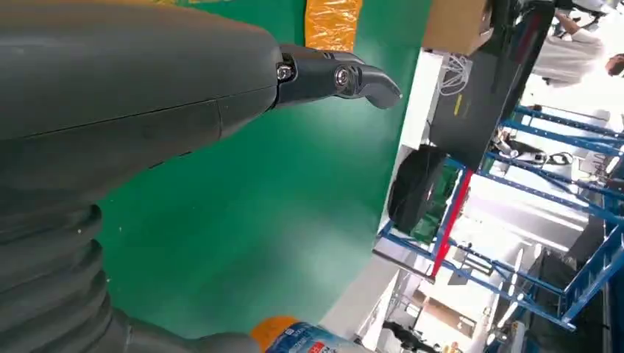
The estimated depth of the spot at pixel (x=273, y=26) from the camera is 35.8cm.
